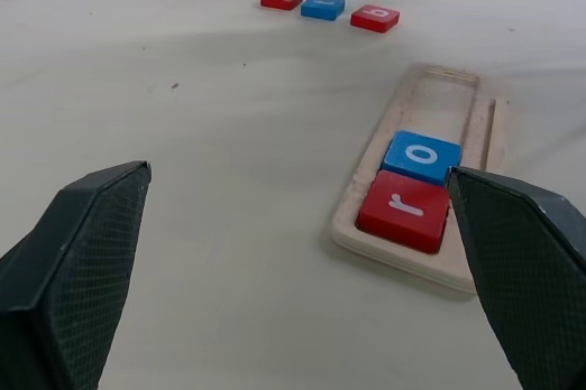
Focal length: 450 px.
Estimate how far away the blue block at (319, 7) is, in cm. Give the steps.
True size ~ 3.2 cm
Edges: (302, 4), (341, 11)
Size in pixels = sqrt((341 - 302)**2 + (11 - 4)**2) = 40 px
Depth = focal length * true size / size in pixels = 450 * 3.2 / 40 = 36.0 cm
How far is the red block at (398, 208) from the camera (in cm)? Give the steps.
True size ~ 3.0 cm
Edges: (365, 199), (444, 222)
Size in pixels = sqrt((444 - 365)**2 + (222 - 199)**2) = 82 px
Depth = focal length * true size / size in pixels = 450 * 3.0 / 82 = 16.5 cm
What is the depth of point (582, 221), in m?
0.070
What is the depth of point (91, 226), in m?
0.069
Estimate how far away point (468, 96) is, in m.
0.254
